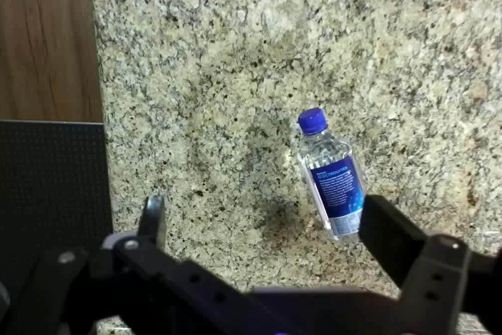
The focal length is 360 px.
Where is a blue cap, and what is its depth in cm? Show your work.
Location: (313, 124)
Edges: (308, 109), (315, 133)
Span in the image = √((315 − 308)² + (133 − 109)²) = 25 px
Physical span ≈ 2.9 cm
Distance from the camera = focal length × physical span / span in the image = 360 × 2.9 / 25 = 41.8 cm
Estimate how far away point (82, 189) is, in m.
1.519
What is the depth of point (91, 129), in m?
1.410
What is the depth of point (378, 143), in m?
0.481
